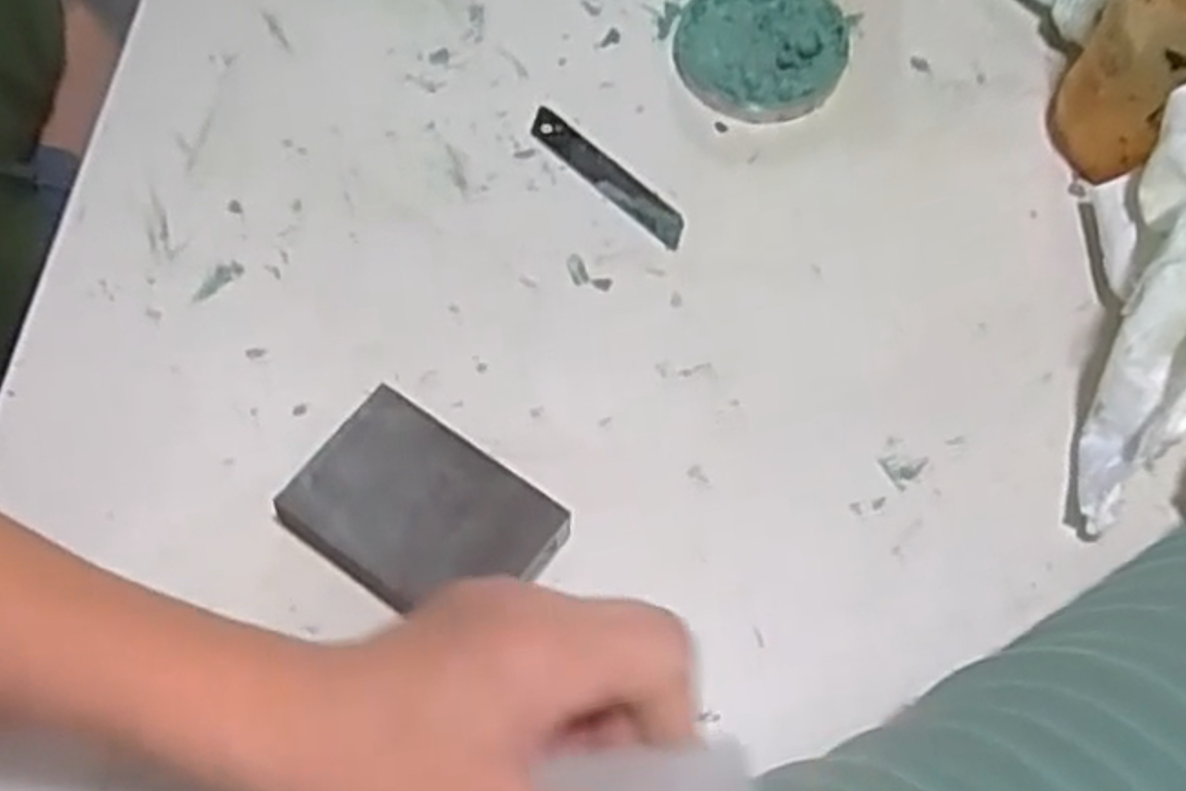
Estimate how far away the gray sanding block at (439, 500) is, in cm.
46.4
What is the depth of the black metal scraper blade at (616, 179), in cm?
54.6
